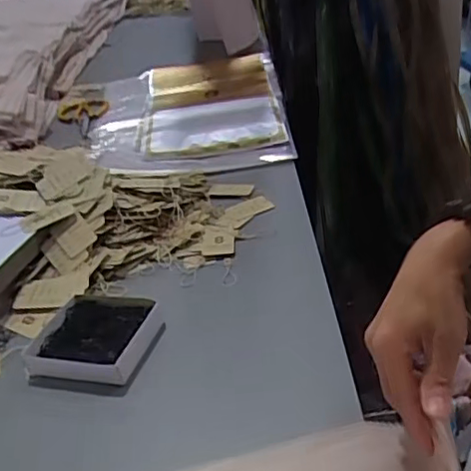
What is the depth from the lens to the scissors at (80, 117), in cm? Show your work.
Edges: (107, 101), (82, 137)
True span across the line of sight: about 8.7 cm
Span in the image = sqrt((107 - 82)^2 + (137 - 101)^2) = 44 px
Focal length: about 590 px
Depth = focal length * true span / span in the image = 590 * 8.7 / 44 = 116.7 cm
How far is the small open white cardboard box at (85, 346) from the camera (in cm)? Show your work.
Edges: (27, 374), (158, 305)
True span across the line of sight: about 15.3 cm
Span in the image = sqrt((158 - 27)^2 + (374 - 305)^2) = 148 px
Depth = focal length * true span / span in the image = 590 * 15.3 / 148 = 61.0 cm
